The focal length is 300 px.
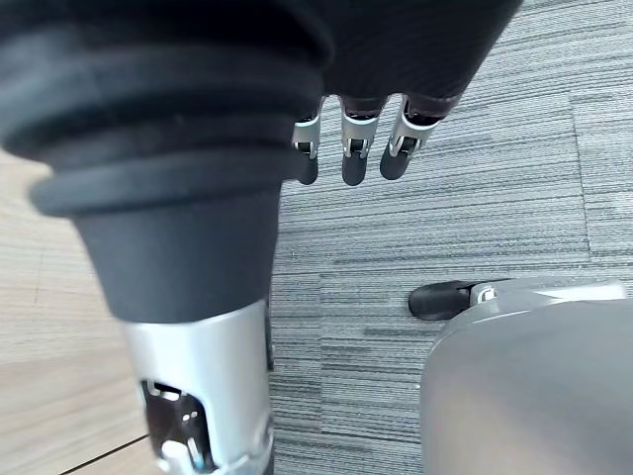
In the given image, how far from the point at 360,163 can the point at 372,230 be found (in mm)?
439

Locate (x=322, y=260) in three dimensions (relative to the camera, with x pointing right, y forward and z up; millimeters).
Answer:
(31, 628, -25)

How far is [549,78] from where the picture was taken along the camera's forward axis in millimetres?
538

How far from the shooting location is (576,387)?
132mm

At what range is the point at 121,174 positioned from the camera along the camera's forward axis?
0.045 meters

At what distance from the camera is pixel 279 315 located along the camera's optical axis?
0.638m

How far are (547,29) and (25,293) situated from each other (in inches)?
35.03

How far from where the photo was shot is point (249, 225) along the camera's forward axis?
2.19 inches

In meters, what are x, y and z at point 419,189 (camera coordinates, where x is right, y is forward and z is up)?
(0.222, 0.587, 0.119)

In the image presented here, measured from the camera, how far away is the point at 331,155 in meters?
0.660

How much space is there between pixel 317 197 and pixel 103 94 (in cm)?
62.3

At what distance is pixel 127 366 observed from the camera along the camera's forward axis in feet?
0.985

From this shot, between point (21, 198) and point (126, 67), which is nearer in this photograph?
point (126, 67)

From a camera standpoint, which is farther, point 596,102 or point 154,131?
point 596,102

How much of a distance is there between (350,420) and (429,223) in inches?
16.01

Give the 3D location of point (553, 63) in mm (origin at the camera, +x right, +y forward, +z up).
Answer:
(460, 539, 348)

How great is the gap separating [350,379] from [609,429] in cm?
49.5

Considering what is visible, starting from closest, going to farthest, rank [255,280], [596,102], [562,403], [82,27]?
1. [82,27]
2. [255,280]
3. [562,403]
4. [596,102]

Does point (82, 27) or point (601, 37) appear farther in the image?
point (601, 37)

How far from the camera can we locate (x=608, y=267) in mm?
472

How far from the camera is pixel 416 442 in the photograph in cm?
51.9

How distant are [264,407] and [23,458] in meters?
0.296

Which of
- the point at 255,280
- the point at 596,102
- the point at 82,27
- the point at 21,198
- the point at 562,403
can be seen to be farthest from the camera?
the point at 596,102
